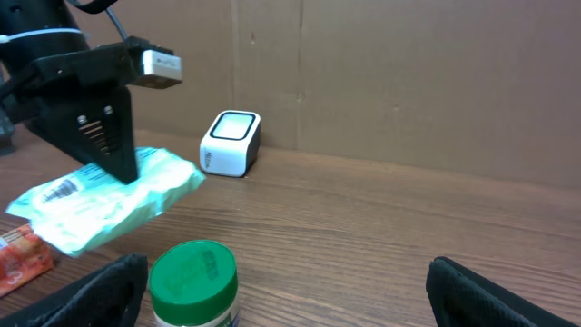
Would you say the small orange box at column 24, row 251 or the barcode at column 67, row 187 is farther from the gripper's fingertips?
the small orange box
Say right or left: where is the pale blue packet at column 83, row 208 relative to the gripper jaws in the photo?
left
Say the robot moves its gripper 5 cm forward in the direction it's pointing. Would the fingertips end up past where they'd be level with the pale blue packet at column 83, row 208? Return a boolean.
false
